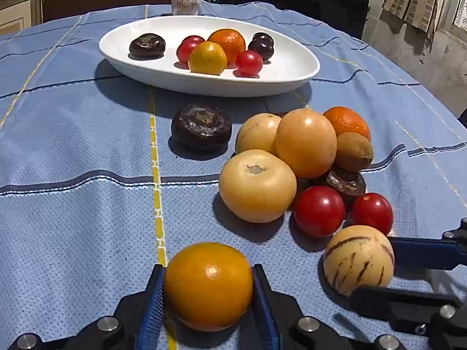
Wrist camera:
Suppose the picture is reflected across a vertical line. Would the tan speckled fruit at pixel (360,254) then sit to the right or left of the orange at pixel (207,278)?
left
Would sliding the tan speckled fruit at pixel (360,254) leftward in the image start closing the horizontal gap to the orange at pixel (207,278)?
yes
